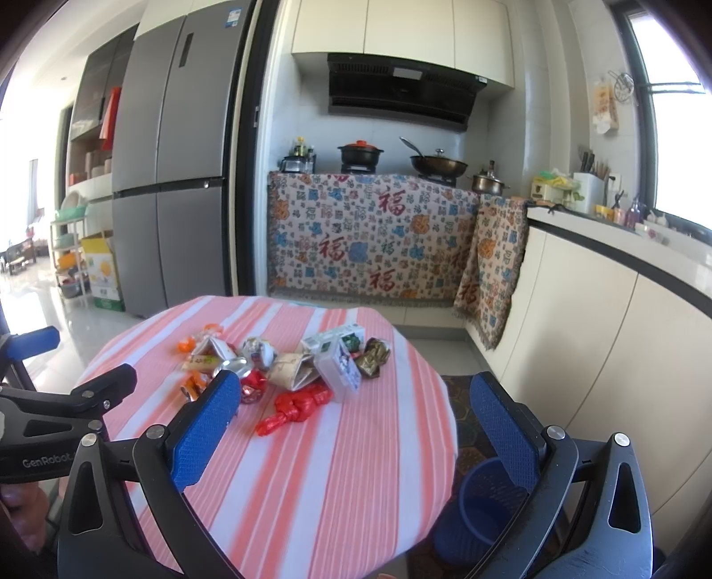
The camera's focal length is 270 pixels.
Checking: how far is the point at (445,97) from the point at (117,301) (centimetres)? About 242.8 centimetres.
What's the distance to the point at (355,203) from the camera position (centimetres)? 111.6 centimetres from the camera.
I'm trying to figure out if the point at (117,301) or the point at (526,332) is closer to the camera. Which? The point at (526,332) is in front.
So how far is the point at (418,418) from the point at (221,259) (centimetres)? ~113.0 centimetres
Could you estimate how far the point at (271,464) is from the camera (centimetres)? It's about 27.1 centimetres away.
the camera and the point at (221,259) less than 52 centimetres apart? no
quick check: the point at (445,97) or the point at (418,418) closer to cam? The point at (418,418), by the look of it.
